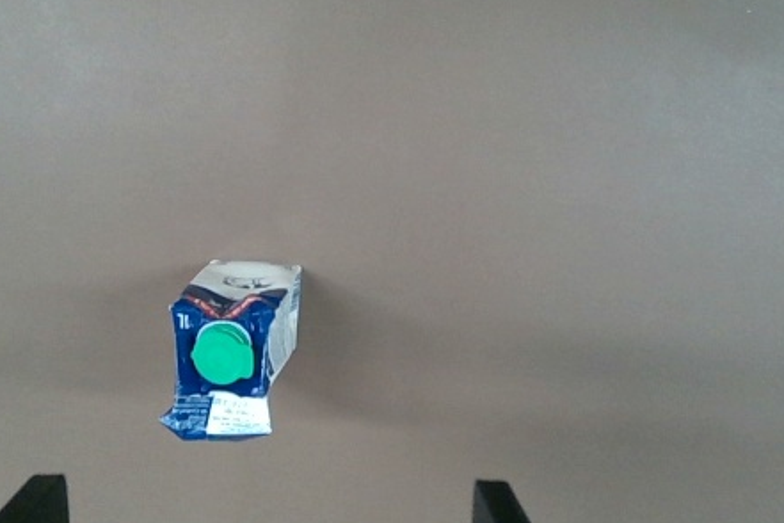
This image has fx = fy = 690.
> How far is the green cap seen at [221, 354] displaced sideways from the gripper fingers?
left by 47 millimetres
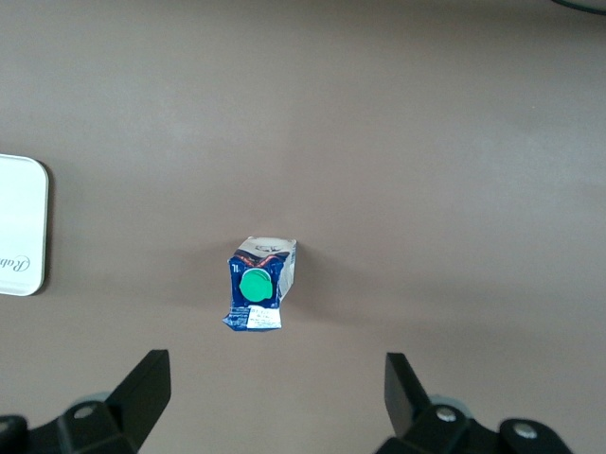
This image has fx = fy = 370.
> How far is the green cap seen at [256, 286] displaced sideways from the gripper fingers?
left by 42 millimetres
